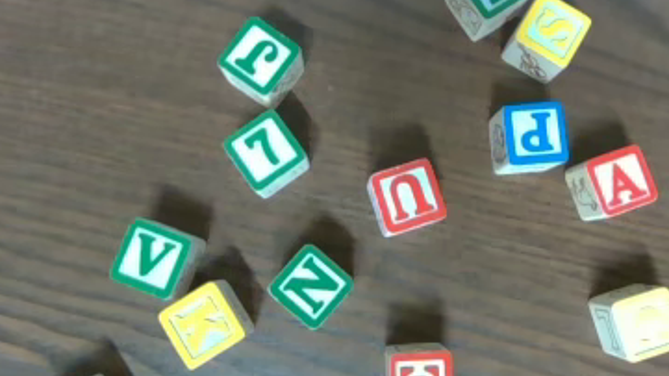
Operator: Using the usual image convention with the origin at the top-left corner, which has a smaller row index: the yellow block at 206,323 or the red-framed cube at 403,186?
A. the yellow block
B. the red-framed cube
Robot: B.
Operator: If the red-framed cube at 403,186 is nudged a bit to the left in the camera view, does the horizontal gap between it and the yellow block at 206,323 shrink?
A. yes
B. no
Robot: A.
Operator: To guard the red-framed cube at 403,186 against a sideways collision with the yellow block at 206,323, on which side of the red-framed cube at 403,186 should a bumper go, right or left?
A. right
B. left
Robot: B.
